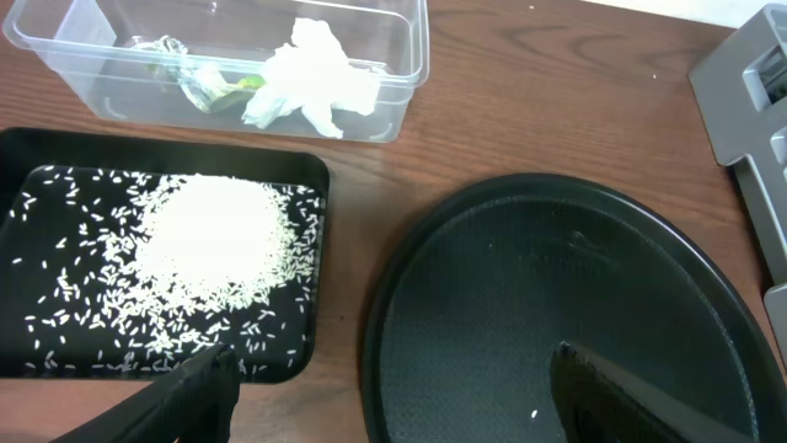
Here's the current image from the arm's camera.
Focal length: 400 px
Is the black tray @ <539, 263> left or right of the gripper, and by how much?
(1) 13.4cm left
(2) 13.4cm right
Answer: 2
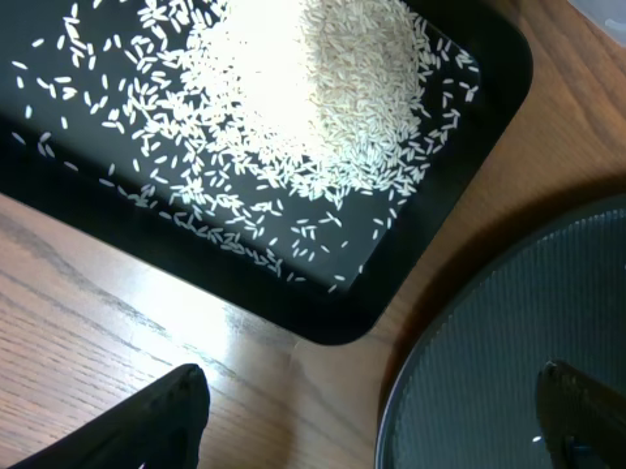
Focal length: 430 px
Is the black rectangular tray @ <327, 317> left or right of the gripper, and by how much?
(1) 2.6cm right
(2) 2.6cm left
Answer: 2
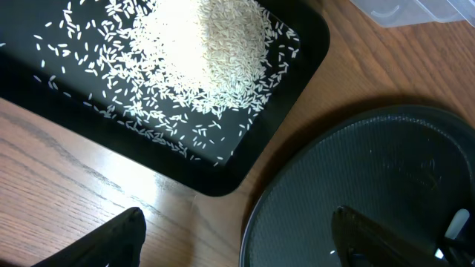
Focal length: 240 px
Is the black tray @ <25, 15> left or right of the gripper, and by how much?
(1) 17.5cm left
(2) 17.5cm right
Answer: 1
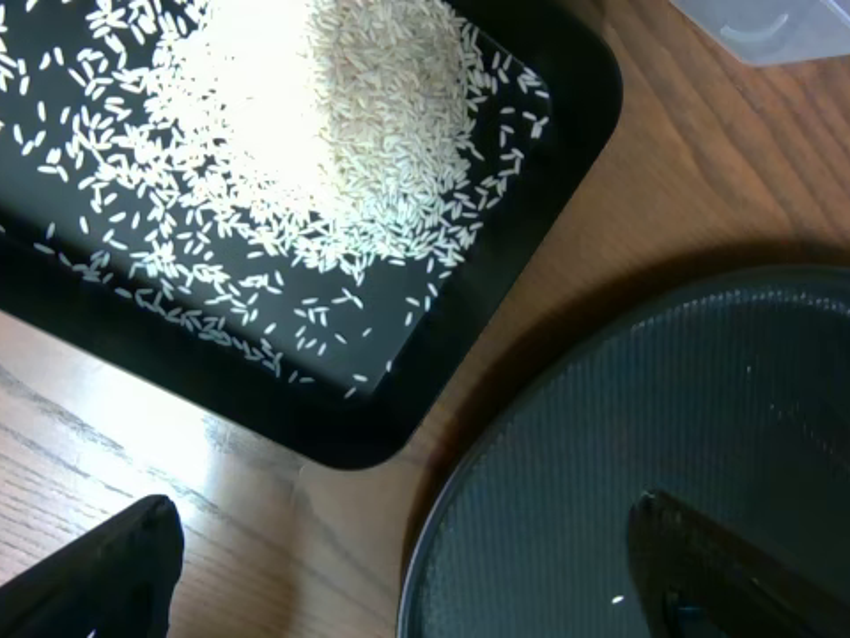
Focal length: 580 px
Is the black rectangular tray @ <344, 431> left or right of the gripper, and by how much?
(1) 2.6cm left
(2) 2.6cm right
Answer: 1
